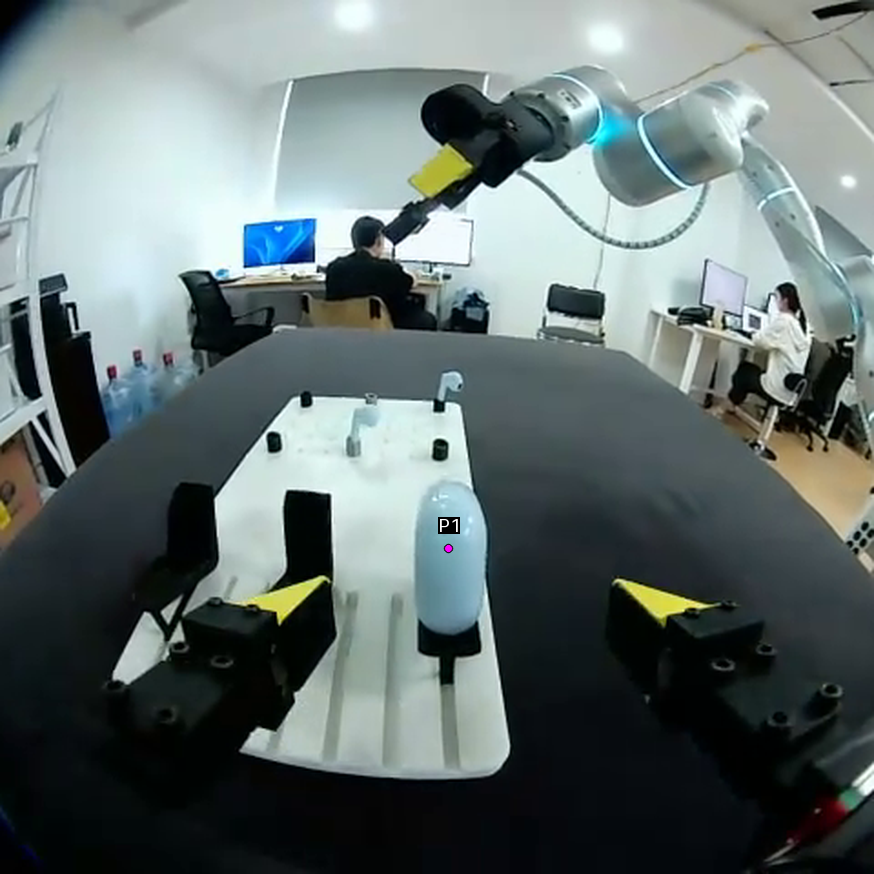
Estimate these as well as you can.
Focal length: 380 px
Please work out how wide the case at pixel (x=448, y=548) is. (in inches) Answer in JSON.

{"value_in": 0.9}

